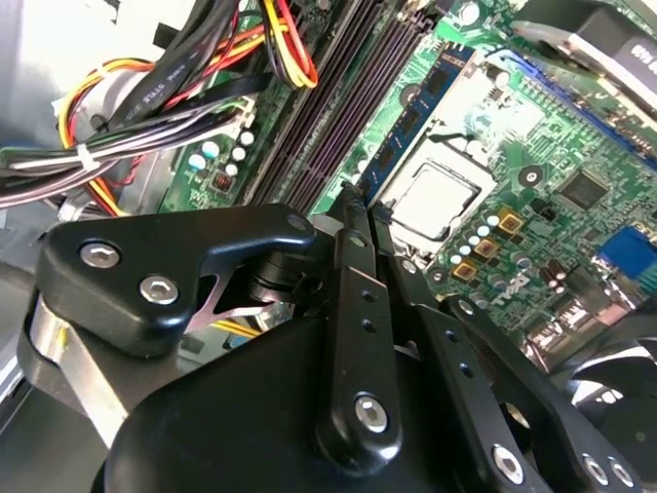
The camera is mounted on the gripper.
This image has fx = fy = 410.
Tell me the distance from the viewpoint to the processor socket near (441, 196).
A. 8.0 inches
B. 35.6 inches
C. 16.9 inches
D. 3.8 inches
A
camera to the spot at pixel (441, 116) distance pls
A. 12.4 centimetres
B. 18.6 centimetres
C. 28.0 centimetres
B
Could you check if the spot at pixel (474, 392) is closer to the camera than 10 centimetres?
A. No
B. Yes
B
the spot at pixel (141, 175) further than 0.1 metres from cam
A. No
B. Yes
B
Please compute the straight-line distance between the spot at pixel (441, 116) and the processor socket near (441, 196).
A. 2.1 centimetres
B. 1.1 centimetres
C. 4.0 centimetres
C
